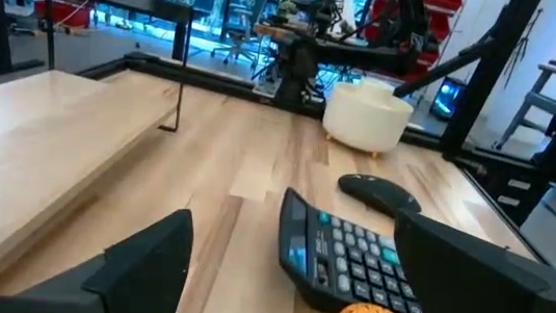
**Question:** If x were measured rightward from the left edge, which of the black mouse and the image centre would have the higher x, the centre or the object?
**Answer:** The object

**Question:** To push the black mouse off the nearer of the photo's left and right edges, which side of it do I poke, right or left?
**Answer:** Left

**Question:** If the camera's view of one object were obstructed by the other after lining them up, which would be getting obstructed, the black mouse or the calculator?
**Answer:** The black mouse

**Question:** Dragging both straight at the camera, does the calculator reach it before the black mouse?
**Answer:** Yes

